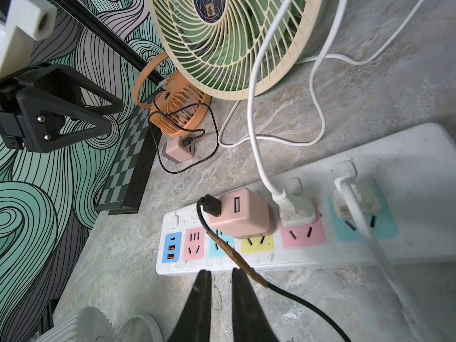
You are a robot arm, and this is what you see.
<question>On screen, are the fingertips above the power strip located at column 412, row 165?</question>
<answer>No.</answer>
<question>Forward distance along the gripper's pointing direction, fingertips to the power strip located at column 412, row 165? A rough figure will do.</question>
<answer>Approx. 6 centimeters.</answer>
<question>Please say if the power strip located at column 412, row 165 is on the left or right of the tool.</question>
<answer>Right, that's it.</answer>
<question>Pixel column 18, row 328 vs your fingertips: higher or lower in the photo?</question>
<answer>Pixel column 18, row 328 is lower in the photo.</answer>
